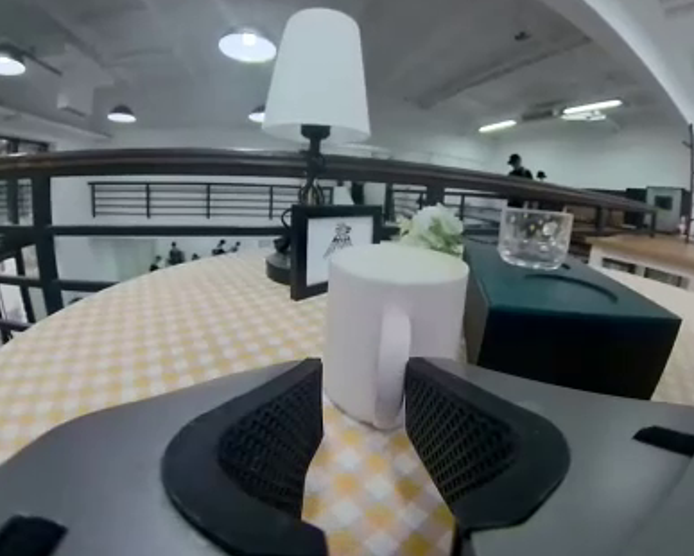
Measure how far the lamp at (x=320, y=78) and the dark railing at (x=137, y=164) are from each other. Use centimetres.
64.3cm.
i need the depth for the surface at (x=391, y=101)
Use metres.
4.377m.
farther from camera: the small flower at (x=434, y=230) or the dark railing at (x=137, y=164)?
The dark railing.
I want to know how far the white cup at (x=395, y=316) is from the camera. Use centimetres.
11.6cm.
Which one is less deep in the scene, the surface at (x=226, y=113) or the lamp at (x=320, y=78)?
The lamp at (x=320, y=78).
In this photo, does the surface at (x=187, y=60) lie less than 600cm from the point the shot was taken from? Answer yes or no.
Yes.
